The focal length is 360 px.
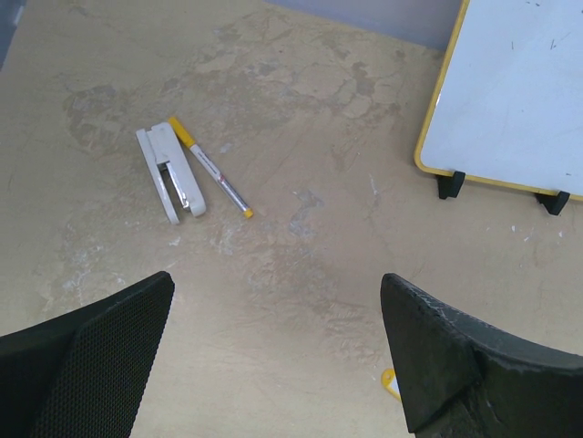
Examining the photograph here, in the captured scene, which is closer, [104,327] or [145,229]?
[104,327]

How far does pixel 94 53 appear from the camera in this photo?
1.307 feet

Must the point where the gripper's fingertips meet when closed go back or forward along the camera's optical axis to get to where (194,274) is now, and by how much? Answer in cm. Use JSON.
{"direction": "forward", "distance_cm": 22.5}

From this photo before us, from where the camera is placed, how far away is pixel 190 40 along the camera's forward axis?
1.384ft

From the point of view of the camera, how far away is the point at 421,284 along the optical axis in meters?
0.417

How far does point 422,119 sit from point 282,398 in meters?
0.374

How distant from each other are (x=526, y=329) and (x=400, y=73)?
1.186 ft

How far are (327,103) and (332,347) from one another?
0.288m

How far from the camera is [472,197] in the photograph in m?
0.451

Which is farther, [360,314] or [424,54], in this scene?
[424,54]

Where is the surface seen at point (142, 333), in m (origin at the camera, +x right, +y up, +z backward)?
(-0.051, -0.037, -0.118)

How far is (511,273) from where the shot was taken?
0.441m

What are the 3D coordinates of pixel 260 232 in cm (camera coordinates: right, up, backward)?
(-4.0, -1.1, -39.4)

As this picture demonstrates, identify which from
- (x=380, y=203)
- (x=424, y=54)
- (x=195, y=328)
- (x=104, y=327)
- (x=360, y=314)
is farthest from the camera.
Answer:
(x=424, y=54)

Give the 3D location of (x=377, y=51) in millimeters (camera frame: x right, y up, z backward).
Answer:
(108, 226, -467)

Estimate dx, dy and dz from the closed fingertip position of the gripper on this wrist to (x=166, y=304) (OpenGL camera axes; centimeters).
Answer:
(-4.3, -0.7, 0.9)

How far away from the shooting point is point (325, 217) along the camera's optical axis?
0.411m

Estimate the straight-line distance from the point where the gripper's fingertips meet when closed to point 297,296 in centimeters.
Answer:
24.7

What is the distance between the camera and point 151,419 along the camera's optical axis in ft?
1.119

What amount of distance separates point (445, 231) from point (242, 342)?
27.4 centimetres

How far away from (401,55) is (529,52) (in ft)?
0.500

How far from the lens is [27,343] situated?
7.4cm

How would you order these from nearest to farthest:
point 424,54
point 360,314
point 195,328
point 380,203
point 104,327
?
point 104,327 < point 195,328 < point 360,314 < point 380,203 < point 424,54

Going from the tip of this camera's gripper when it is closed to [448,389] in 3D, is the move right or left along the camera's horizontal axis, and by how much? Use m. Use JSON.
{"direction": "right", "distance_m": 0.045}

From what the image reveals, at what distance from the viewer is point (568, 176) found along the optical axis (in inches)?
17.07

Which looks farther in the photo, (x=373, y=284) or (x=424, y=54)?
(x=424, y=54)

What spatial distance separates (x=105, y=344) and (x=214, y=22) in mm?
440
